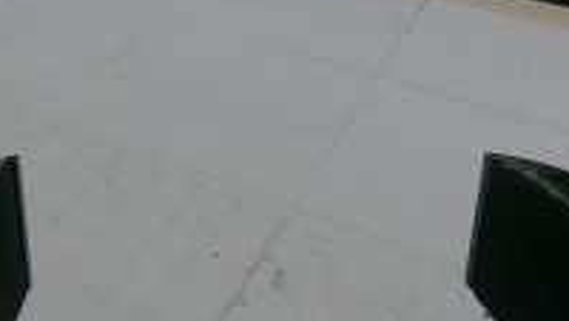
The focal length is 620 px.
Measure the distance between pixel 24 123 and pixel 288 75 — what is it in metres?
0.143

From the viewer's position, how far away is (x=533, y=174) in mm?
97

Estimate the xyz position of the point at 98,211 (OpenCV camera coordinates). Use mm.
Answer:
(-75, 20, 239)

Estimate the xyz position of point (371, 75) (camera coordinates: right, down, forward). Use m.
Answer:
(0.046, -0.047, 0.353)

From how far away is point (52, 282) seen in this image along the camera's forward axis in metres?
0.208

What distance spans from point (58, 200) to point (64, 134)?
1.82 inches

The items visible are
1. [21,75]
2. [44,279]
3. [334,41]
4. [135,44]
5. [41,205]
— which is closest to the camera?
[44,279]

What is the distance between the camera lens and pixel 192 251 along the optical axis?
0.230 metres

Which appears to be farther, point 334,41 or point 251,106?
point 334,41

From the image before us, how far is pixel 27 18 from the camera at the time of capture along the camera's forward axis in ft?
1.184

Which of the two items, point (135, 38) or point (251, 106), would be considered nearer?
point (251, 106)

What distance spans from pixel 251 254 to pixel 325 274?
1.10 inches

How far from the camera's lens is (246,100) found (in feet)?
1.039

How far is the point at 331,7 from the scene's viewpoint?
420mm

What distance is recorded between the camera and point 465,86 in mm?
355

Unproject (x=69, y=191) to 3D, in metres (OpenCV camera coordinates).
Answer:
(-0.089, 0.013, 0.245)

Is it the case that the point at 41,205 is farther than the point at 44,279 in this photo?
Yes

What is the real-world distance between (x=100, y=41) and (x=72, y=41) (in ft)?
0.054

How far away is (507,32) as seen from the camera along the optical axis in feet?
1.363

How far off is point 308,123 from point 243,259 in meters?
0.099

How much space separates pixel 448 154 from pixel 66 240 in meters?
0.177

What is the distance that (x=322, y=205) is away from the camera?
261mm

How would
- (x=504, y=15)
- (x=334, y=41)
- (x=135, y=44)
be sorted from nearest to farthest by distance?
(x=135, y=44) → (x=334, y=41) → (x=504, y=15)
